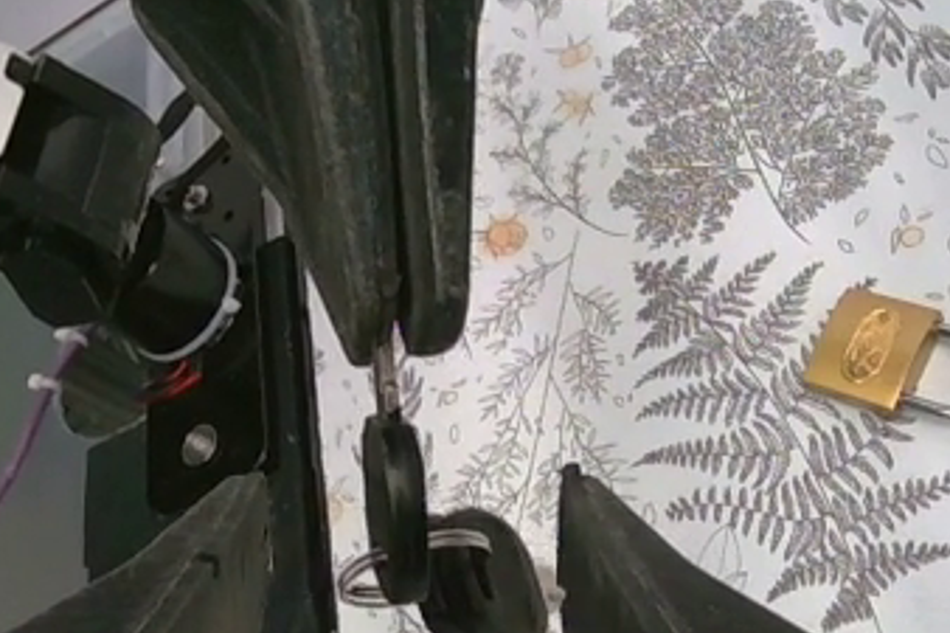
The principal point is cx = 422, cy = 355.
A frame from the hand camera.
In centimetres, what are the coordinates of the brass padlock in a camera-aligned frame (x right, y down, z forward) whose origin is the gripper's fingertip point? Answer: [14.5, -2.3, 20.0]
